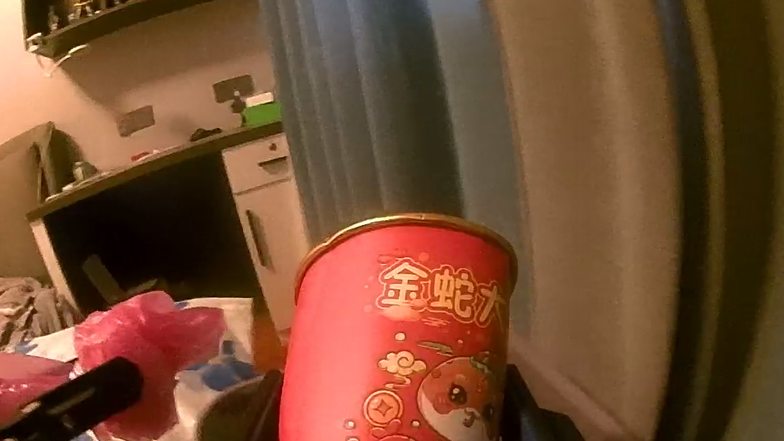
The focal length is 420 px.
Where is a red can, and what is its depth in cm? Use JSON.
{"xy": [391, 403], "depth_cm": 8.1}
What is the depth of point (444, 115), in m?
0.538
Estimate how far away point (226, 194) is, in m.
1.310
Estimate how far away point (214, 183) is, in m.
1.298
